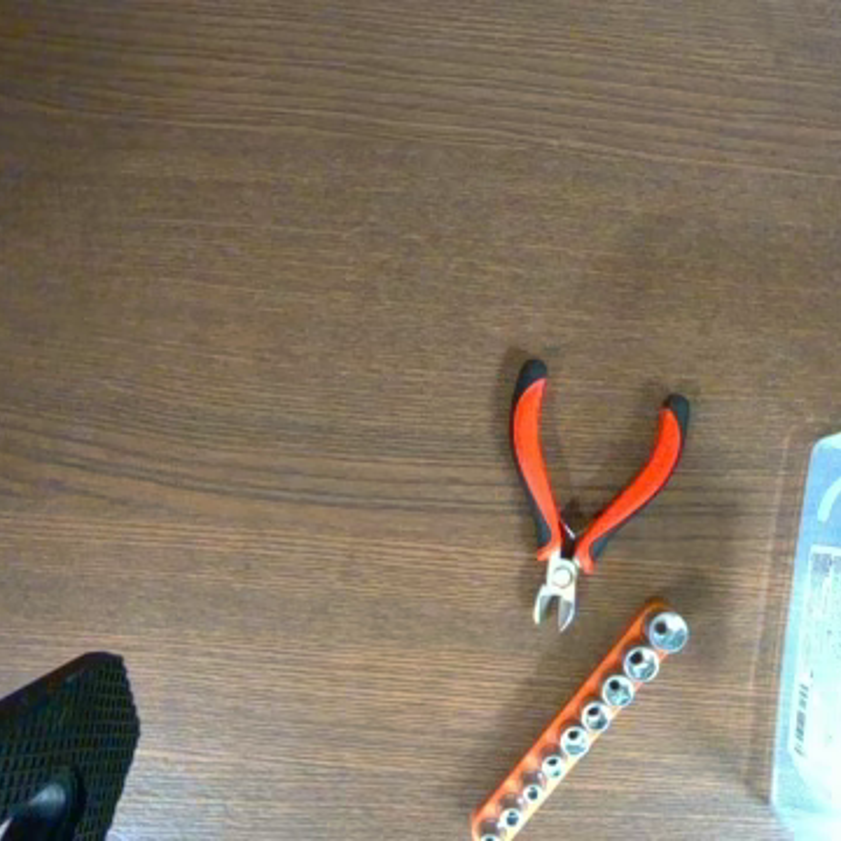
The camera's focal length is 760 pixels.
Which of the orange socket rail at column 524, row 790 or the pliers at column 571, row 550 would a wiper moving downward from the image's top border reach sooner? the pliers
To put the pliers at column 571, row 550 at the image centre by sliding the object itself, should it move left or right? left
